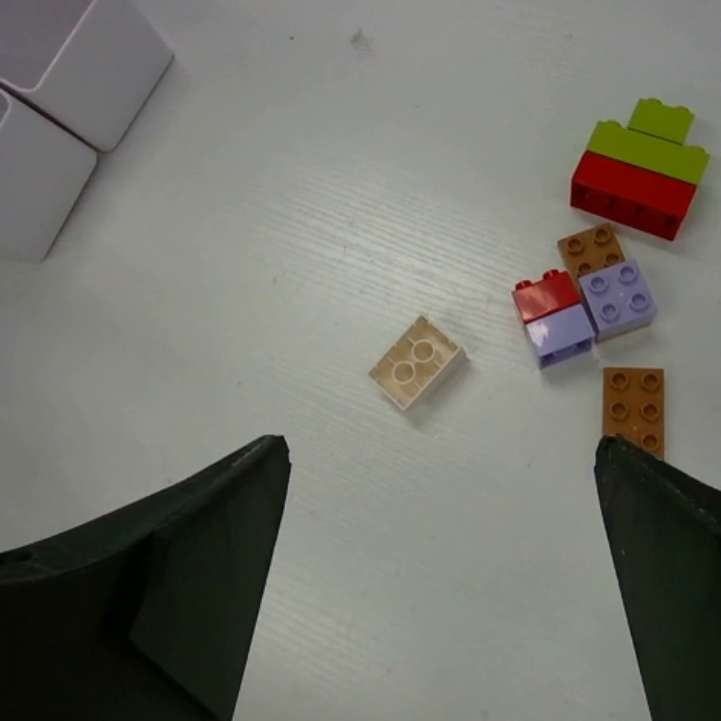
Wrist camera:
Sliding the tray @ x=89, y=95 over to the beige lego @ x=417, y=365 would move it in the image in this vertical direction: down.
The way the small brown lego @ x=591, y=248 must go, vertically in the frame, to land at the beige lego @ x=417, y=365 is down.
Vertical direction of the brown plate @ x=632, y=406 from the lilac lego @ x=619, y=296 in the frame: down
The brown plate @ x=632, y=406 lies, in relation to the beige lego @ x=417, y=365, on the right side of it in the image.
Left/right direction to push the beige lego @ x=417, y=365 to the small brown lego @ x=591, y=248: right.
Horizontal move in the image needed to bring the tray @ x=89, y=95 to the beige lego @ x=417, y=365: right.
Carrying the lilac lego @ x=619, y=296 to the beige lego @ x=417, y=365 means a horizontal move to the left in the frame.
